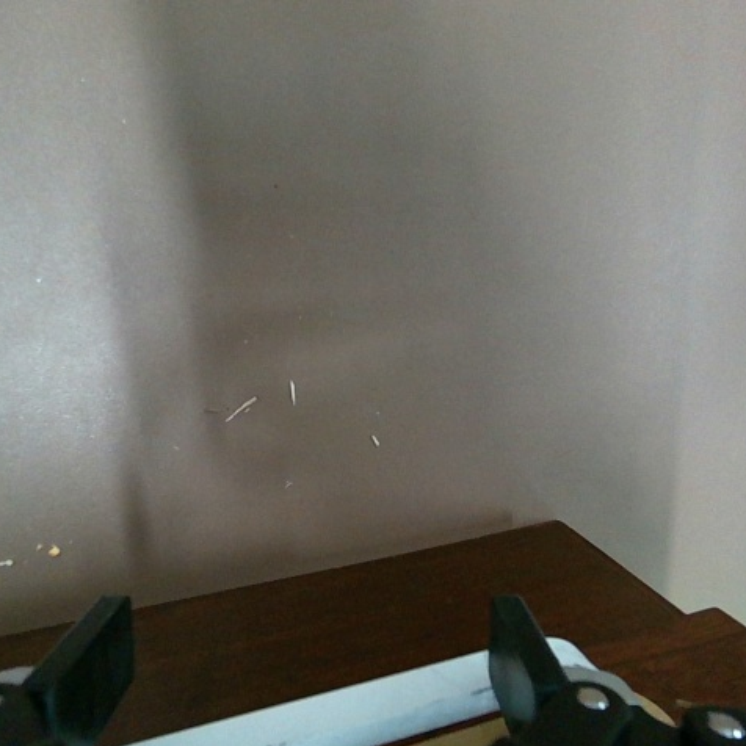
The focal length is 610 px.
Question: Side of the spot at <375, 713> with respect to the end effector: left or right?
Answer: right

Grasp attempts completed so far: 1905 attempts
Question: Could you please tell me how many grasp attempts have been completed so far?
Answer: 1905 attempts

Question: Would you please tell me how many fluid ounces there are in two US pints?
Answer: There are 32 US fluid ounces in two US pints.

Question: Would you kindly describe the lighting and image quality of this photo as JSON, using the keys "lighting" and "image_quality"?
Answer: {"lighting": "dim and uneven, with a bright sheen on the left", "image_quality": "somewhat soft and grainy"}

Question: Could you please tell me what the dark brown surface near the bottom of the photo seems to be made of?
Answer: Dark-stained wood

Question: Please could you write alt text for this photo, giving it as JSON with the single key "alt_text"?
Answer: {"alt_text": "View past black gripper fingers of a white object and a dark brown edge, with a greyish surface behind dotted with small pale specks"}

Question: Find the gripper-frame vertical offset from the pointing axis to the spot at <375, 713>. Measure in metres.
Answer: down by 0.042

